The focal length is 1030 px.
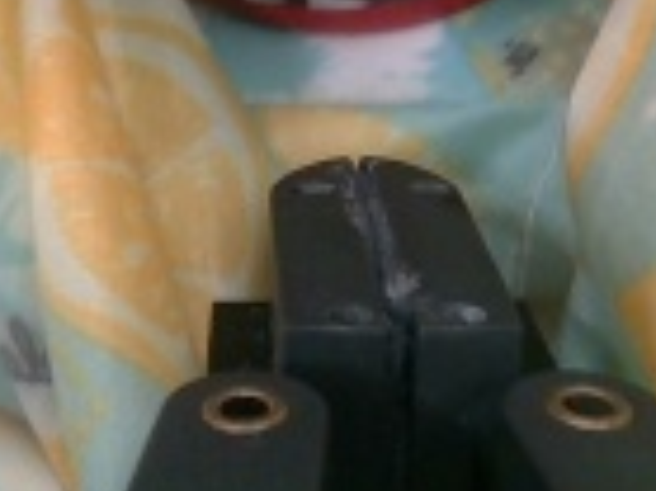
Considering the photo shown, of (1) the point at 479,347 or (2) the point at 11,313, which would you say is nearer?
(1) the point at 479,347

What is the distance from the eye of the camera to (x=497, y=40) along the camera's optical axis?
0.12m

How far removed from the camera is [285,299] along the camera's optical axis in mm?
82

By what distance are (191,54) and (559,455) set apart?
0.06 meters

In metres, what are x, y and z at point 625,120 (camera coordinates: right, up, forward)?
(0.024, 0.010, 0.085)

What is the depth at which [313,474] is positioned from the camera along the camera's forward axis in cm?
6.6

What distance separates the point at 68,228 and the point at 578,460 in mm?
55

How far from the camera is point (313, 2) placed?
0.12m

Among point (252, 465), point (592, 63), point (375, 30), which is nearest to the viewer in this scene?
point (252, 465)

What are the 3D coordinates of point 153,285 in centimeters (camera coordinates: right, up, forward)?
(-1.5, -0.3, 8.9)

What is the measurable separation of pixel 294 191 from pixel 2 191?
33mm

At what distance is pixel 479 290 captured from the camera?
0.08 m

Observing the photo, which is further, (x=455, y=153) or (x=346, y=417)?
(x=455, y=153)

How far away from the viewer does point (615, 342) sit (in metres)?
0.09

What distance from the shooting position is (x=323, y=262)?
0.287 feet

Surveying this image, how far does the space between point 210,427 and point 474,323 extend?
0.02 metres

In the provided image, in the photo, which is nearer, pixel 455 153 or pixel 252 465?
pixel 252 465

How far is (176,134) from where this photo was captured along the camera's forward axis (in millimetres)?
99

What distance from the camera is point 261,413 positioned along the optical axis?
7.4 cm

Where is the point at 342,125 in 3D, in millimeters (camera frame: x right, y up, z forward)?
(2, 14, 118)

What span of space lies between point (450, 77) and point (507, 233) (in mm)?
30

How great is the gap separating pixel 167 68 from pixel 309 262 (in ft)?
0.10

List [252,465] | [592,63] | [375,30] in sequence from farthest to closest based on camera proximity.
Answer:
[375,30]
[592,63]
[252,465]
